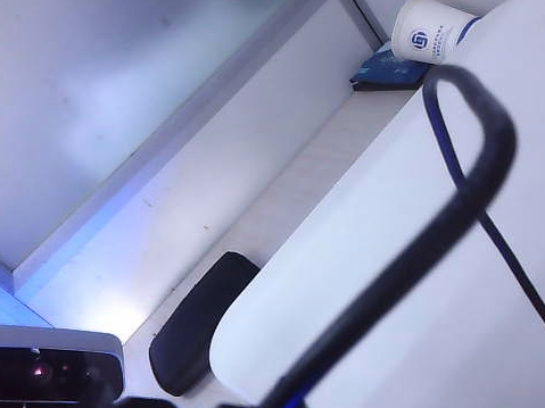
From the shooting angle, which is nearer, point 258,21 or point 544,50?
point 544,50

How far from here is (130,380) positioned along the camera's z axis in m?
0.58

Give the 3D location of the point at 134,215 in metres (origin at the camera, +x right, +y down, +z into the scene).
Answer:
(-0.170, 0.014, 0.634)

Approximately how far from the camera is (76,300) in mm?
616

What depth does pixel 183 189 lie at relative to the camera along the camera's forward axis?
2.158 feet

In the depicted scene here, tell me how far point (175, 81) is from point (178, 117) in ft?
0.15

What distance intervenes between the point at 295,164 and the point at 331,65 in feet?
0.50

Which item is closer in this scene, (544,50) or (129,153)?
(544,50)

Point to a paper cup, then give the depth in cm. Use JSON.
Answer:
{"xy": [434, 27], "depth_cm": 57.7}

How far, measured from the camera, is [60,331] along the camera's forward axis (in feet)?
0.72

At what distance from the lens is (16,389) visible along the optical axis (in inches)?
8.02

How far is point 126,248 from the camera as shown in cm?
63.5

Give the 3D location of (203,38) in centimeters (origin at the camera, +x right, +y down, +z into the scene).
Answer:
(-8.9, -21.4, 65.7)

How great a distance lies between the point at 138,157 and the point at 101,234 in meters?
0.10

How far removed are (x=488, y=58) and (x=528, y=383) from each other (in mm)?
322

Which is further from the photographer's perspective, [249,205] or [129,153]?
[249,205]

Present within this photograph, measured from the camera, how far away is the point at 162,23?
629 millimetres

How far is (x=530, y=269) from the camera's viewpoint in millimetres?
297

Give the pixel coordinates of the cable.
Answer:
[445,223]
